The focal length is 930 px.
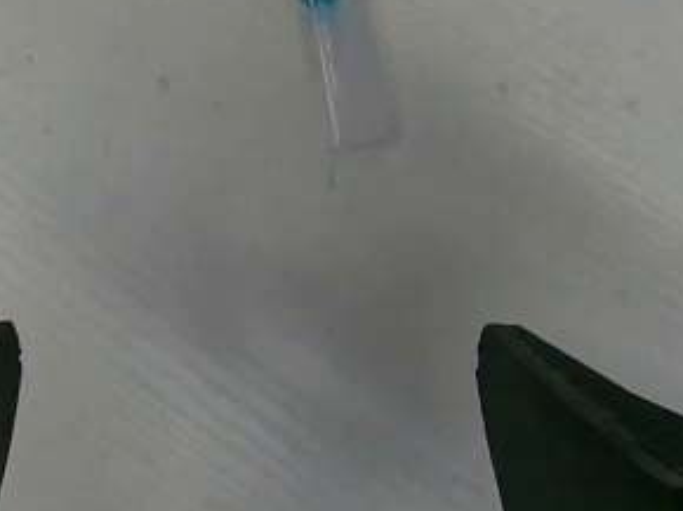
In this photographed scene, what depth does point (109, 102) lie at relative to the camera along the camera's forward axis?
205 mm

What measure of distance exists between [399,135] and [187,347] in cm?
6.8

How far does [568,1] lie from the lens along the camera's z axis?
0.646 feet

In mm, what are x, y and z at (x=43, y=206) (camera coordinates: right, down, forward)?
(-69, -11, 210)

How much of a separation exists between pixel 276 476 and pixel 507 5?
0.117m

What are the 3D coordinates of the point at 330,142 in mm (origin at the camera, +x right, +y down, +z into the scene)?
(-3, -25, 204)

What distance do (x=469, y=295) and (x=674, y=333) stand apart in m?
0.044

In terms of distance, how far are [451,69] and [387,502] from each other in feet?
0.323

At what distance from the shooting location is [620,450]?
96mm

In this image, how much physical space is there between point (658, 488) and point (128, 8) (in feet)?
0.516

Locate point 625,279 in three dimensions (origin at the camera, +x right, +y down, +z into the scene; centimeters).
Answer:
(6.0, 0.5, 20.6)

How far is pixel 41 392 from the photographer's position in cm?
21.7

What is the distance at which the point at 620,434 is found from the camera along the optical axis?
0.100 metres

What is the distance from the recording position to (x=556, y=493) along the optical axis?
11.5 centimetres

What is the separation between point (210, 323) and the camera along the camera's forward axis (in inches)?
8.36

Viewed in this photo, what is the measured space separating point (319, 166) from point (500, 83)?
0.043 m

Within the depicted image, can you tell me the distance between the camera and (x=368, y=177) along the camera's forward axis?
0.205 meters

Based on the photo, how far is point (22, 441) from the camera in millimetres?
220
